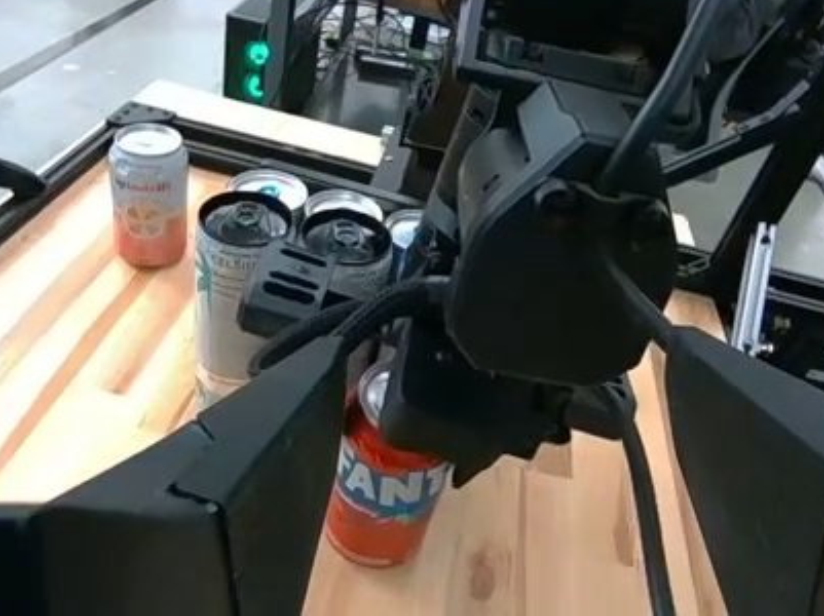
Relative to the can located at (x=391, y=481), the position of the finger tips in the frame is higher.
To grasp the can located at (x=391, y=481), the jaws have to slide left.
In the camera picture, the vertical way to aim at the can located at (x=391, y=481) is down.
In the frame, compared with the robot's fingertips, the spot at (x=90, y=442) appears lower.
